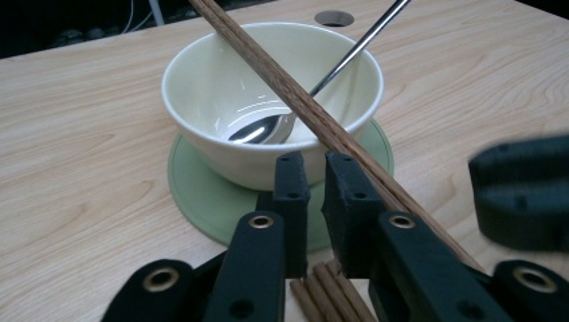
> Straight-line distance, the chopsticks at 282,94 to the spoon at 269,130 (centimeters)?
Somewhere around 5.7 centimetres.
> Straight-line distance, the sticks at 329,297 to the bowl at 222,87 (centimeters)?
Somewhere around 15.0 centimetres.
> Straight-line distance, point 26,240 to point 360,31 (centimeters)?
Somewhere around 35.8 centimetres.
> Straight-line distance, point 85,301 to point 140,138 (centimeters)?
Somewhere around 12.0 centimetres.
> Straight-line distance, point 434,98 to point 266,105 (centimeters)?
Somewhere around 15.1 centimetres.
> What's nearer the camera in this picture, the chopsticks at 282,94 or the spoon at 269,130?
Pretty sure it's the chopsticks.
